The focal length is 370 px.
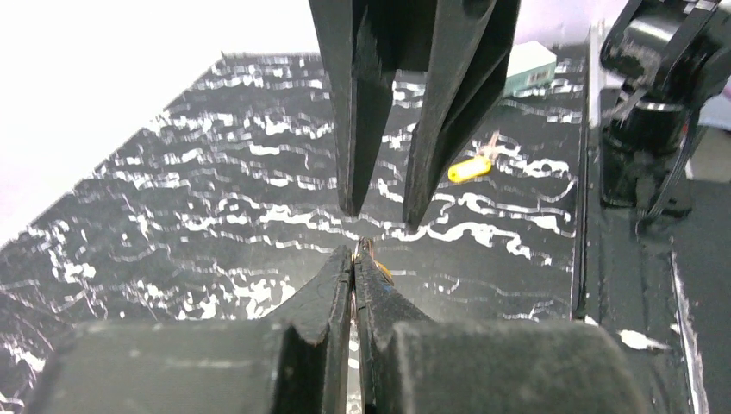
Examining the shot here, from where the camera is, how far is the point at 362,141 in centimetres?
14.8

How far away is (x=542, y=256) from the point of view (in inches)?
13.08

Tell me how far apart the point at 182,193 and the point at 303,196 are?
0.184 meters

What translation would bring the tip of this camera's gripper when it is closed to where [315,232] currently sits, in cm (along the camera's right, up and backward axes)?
(-4.5, -0.6, -26.1)

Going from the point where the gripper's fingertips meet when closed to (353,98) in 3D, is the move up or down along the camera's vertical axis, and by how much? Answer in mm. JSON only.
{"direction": "up", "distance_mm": 58}

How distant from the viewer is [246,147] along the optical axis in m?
0.555

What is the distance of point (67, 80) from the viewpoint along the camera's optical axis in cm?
57.6

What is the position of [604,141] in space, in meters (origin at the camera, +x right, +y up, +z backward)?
(0.267, 0.075, -0.400)

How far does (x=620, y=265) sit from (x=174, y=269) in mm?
443

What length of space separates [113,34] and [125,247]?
0.404 metres

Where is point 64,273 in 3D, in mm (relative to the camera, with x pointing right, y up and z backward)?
(-362, -78, -453)

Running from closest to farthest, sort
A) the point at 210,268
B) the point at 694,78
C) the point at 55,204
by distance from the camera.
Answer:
the point at 694,78 < the point at 210,268 < the point at 55,204

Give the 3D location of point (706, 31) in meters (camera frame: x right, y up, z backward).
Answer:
(0.261, 0.134, -0.277)

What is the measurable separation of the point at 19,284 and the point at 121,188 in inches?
6.74

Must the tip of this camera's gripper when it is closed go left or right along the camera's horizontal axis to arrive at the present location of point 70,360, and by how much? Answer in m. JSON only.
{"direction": "left", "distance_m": 0.022}

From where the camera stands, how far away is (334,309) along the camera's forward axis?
8.4 centimetres

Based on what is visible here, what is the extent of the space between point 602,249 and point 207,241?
0.408 metres

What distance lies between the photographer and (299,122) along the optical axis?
571 millimetres

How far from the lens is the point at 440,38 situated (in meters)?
0.116

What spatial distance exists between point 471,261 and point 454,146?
21.7cm

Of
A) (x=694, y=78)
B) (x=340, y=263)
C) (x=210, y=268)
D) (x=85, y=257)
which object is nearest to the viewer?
(x=340, y=263)

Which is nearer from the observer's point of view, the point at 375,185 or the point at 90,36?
the point at 375,185

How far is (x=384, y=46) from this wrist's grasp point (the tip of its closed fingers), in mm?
88

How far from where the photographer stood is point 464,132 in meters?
0.157

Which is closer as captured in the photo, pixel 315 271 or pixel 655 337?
pixel 655 337

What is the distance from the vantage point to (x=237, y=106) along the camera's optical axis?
0.651m

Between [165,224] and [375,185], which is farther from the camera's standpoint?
[165,224]
